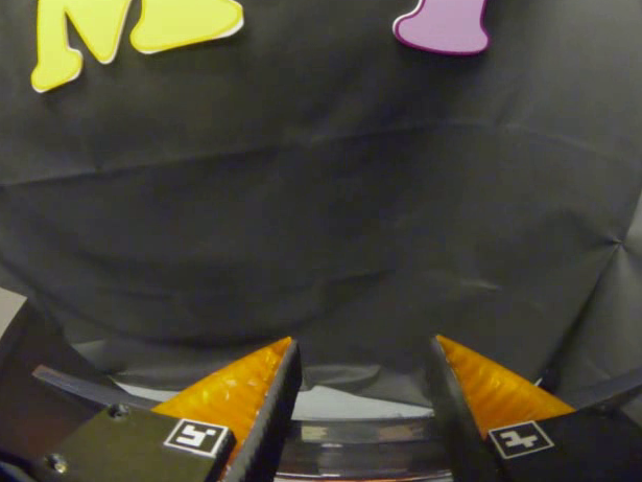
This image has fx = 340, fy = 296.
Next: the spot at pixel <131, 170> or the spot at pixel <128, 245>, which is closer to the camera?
The spot at pixel <131, 170>

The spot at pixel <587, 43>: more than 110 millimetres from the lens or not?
Yes

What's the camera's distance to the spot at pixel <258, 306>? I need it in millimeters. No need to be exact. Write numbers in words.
Five hundred sixty millimetres

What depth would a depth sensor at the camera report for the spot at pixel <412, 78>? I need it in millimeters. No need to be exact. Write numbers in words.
Three hundred sixty-two millimetres

